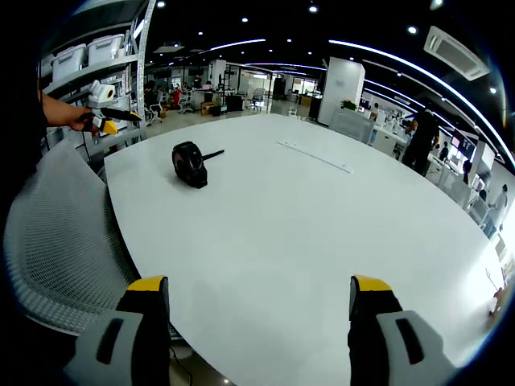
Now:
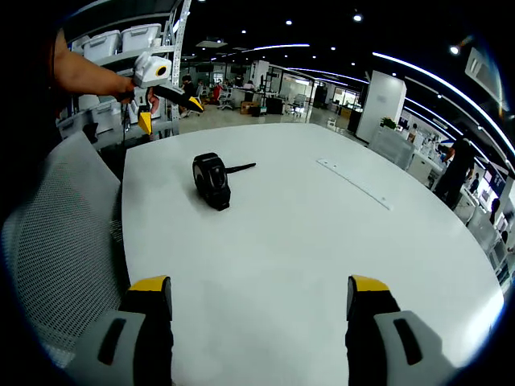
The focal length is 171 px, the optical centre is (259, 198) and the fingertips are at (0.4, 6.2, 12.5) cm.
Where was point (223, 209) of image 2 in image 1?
[203, 186]
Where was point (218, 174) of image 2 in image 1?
[196, 156]
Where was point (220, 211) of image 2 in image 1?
[200, 189]
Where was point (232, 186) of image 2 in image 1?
[208, 168]
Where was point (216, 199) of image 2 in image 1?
[196, 178]
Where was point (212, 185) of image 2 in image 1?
[192, 166]
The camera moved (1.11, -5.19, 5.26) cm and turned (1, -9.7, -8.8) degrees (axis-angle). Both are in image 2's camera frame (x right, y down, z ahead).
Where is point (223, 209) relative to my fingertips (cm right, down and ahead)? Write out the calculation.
Same point in image 1: (203, 186)
Lens distortion: small
Corrected for the turn = (203, 186) rotated by (-1, 9.7, 8.8) degrees = (236, 183)
Shift in y = 183 - 209 = -26 px
Pixels from centre = 183 - 198 = -15 px
Depth = (focal length * move down - pixels from centre * move ahead) / shift = (171 * (-5.19) - (-15) * 5.26) / (-26) = (-887.49 - (-78.9)) / (-26) = -808.59 / (-26) = 31.1 cm
Right of the camera = (x - centre x) * depth / focal length = (223 - 259) * 31.1 / 171 = -6.5 cm
Down from the camera = (y - centre y) * depth / focal length = (209 - 198) * 31.1 / 171 = 2.0 cm
Offset = (right, down, depth) - fingertips = (-6.5, 2.0, 31.1) - (0.4, 6.2, 12.5) = (-6.9, -4.2, 18.6) cm
Between the fingers? no
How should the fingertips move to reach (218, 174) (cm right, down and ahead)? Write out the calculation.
Same point in image 1: (196, 156)
Lens distortion: too large to triangulate
Estimated depth ~ 28.2 cm
Right of the camera ~ -6.9 cm
Down from the camera ~ -4.1 cm
Offset = (right, down, depth) - fingertips = (-6.9, -4.1, 28.2) - (0.4, 6.2, 12.5) = (-7.3, -10.3, 15.7) cm
Between the fingers? no
